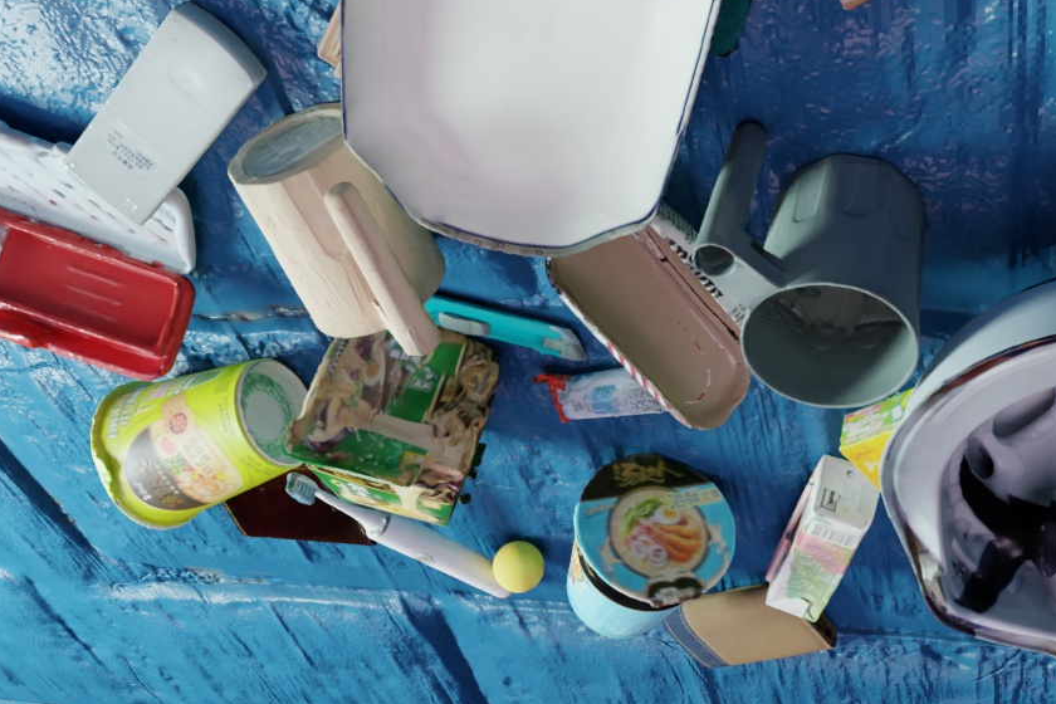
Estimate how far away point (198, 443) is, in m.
0.76
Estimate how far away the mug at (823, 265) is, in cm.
56.8
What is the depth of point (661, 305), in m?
0.60
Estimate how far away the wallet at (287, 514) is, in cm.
93.7
